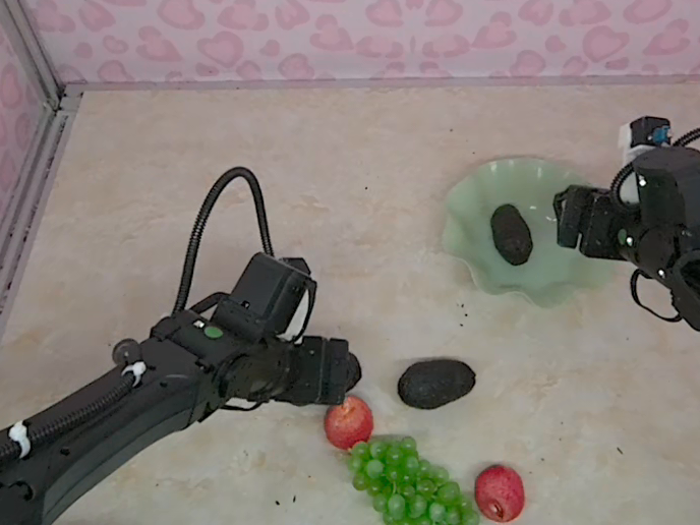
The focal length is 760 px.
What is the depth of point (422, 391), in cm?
86.0
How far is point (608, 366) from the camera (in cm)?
92.8
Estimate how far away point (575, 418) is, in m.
0.888
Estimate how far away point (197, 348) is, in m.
0.611
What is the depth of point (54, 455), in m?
0.474
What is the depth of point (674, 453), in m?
0.865
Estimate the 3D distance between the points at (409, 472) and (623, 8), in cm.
74.6
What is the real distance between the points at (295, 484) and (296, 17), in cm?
66.2
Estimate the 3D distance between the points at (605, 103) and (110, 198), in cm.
77.6
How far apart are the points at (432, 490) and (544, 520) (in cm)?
12.9
